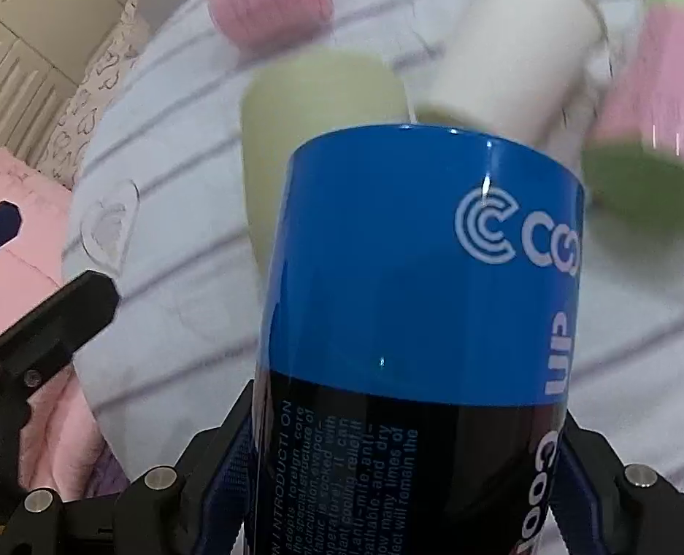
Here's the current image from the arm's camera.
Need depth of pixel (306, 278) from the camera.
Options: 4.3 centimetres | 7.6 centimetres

7.6 centimetres

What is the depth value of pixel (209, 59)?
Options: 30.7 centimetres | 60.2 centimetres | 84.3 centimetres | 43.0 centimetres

30.7 centimetres

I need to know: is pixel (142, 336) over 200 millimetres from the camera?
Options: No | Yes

Yes

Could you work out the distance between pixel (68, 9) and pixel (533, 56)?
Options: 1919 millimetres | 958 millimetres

1919 millimetres

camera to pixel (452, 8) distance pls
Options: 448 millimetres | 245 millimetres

245 millimetres

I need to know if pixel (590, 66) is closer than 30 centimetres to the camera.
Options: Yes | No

Yes

